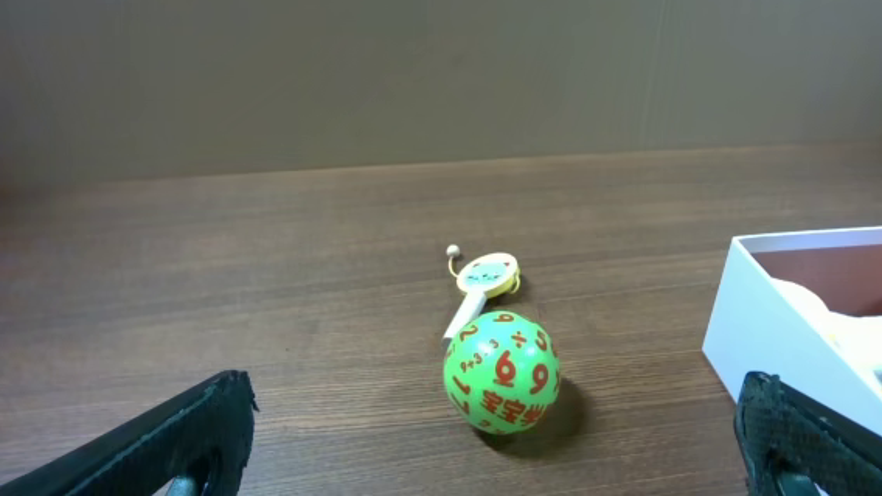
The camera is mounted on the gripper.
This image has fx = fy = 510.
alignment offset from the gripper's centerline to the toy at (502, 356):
right 0.2 cm, then down 10.5 cm
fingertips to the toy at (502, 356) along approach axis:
13.0 cm
